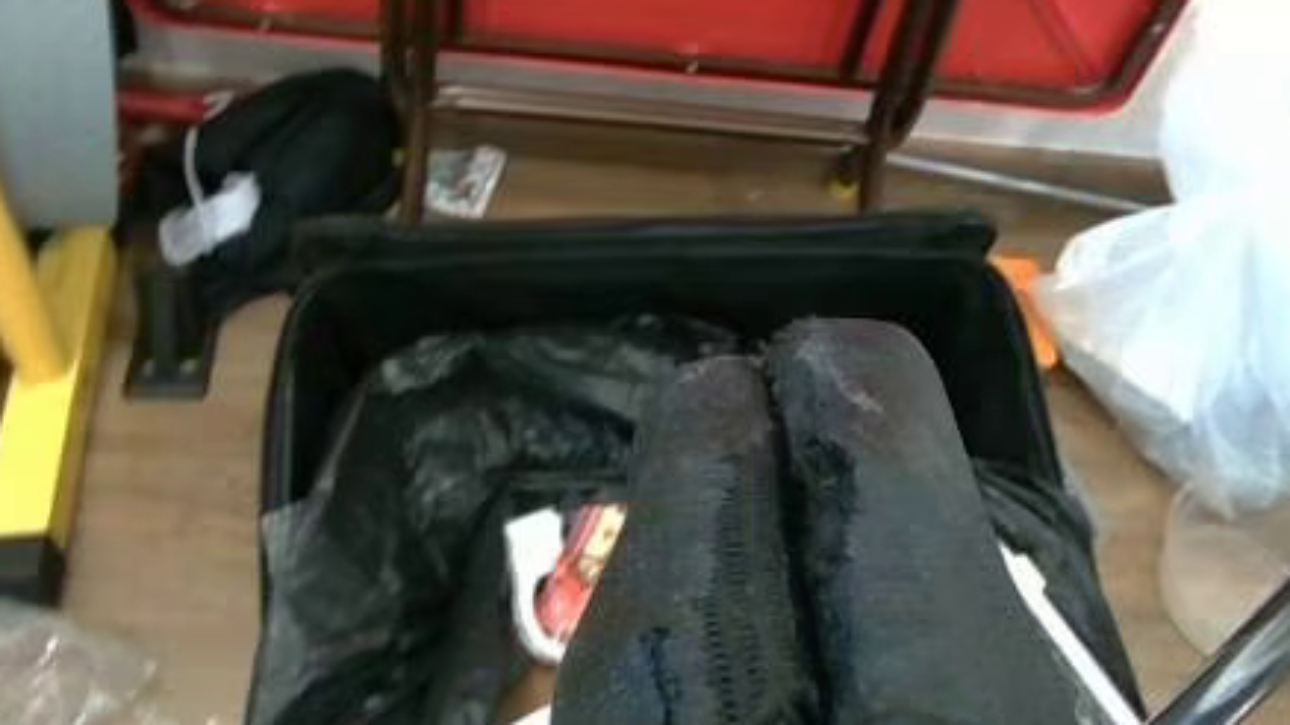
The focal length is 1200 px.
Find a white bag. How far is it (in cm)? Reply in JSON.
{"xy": [1200, 310], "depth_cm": 100.6}
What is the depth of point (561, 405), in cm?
75.9
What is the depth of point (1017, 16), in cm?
98.9
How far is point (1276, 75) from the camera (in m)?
1.05
